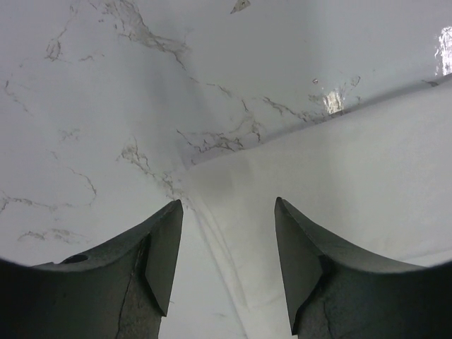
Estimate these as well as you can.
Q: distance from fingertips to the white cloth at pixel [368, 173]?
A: Approximately 11.0cm.
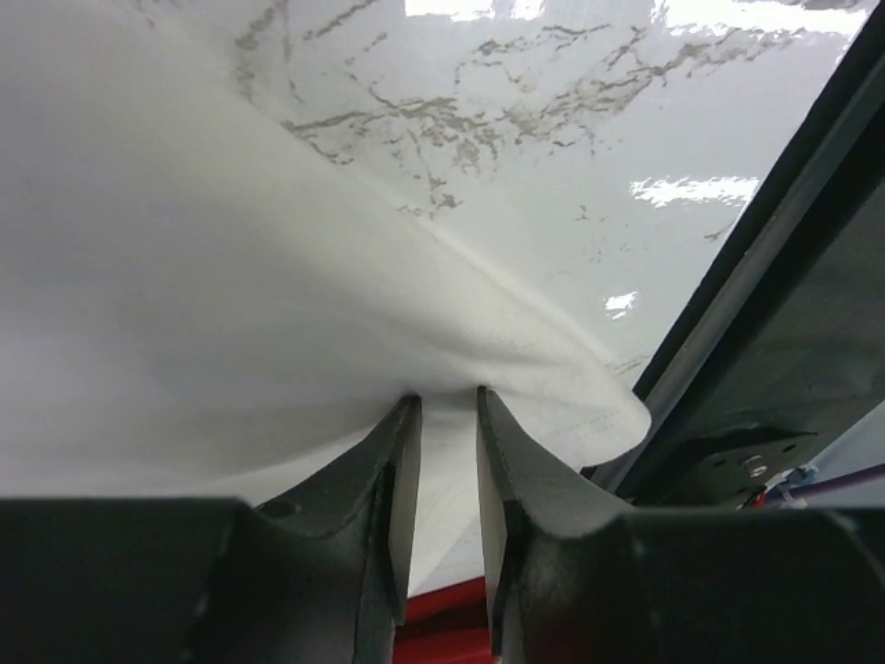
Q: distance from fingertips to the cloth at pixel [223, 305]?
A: Approximately 6.5cm.
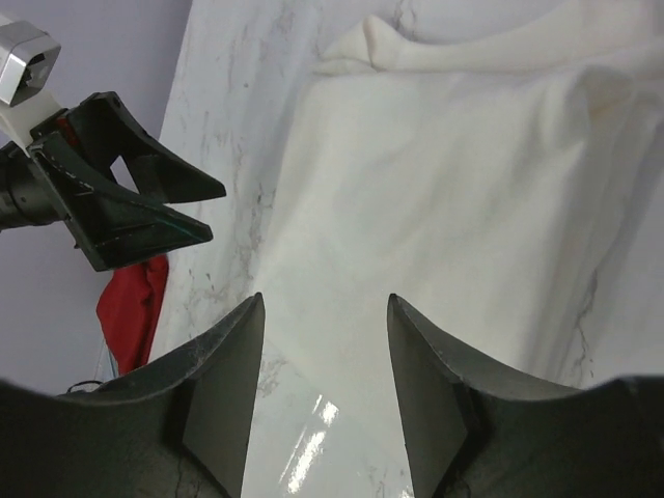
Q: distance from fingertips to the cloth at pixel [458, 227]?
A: Approximately 11.2cm.
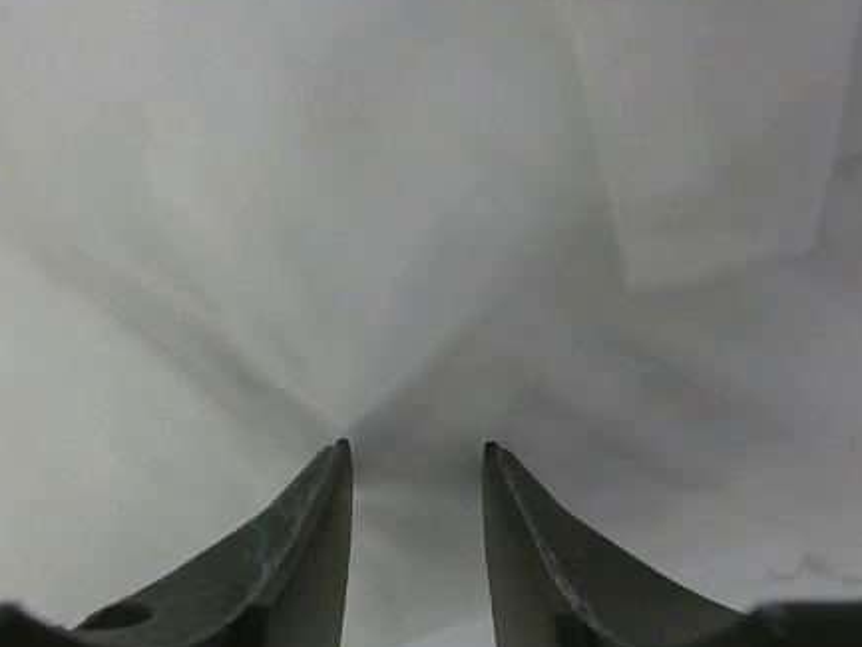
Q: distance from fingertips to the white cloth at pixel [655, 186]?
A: Approximately 6.7cm.
